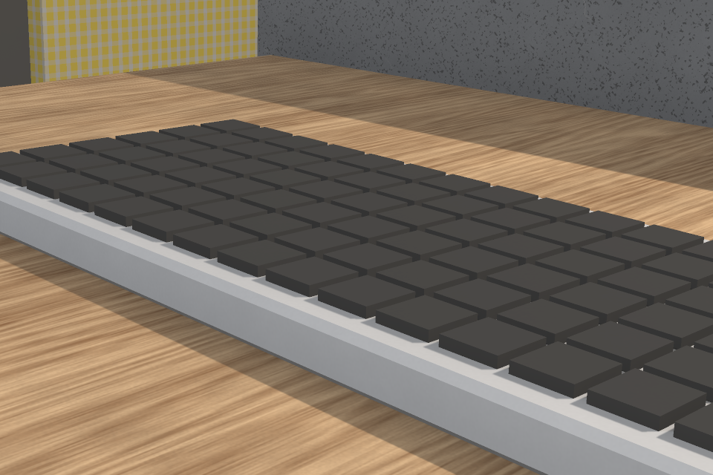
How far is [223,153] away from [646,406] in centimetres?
22.4

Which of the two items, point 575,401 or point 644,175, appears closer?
point 575,401

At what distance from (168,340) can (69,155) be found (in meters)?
0.134

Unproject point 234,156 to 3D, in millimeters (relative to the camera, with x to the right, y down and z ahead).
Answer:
(-41, -28, 414)

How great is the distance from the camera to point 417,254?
31.3 centimetres

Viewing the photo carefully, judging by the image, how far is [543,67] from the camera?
63.1cm

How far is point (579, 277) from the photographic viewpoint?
300 mm

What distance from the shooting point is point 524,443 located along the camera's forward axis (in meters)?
0.233

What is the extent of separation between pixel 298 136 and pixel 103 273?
0.131 m

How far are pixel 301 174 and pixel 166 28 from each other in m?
1.299

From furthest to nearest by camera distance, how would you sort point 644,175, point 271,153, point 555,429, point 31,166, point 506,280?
point 644,175 → point 271,153 → point 31,166 → point 506,280 → point 555,429

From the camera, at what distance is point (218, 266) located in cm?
30.8

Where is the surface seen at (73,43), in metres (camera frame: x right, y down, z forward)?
(-0.355, -0.244, 1.536)

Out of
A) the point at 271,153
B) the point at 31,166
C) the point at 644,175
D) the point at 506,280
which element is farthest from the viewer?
the point at 644,175

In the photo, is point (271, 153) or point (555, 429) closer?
point (555, 429)

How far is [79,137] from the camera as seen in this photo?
515 millimetres

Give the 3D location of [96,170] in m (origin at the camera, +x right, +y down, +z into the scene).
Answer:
(-0.083, -0.021, 0.389)

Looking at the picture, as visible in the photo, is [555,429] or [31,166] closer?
[555,429]

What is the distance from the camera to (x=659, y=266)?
30.8cm

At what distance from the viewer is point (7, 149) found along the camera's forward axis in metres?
0.490

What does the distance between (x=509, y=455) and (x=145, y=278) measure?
0.122 metres

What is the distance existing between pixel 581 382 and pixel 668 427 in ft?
0.064

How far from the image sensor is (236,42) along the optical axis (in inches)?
68.49
